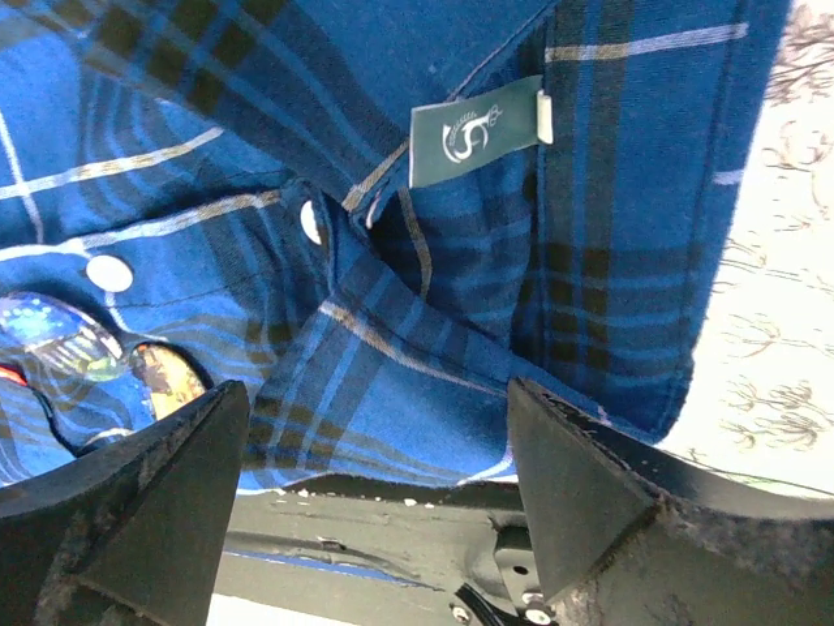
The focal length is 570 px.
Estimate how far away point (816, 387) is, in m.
0.144
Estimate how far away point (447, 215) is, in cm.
13.1
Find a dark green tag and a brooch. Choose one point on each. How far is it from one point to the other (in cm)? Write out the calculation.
Dark green tag: pixel (474, 128), depth ≈ 11.4 cm
Brooch: pixel (61, 334), depth ≈ 18.1 cm
Gap in the image plane ≈ 12.9 cm
Depth gap = 18.1 − 11.4 = 6.7 cm
Total distance = √(gap in the image plane² + depth gap²) = √(12.9² + 6.7²) = 14.5 cm
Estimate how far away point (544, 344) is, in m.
0.155
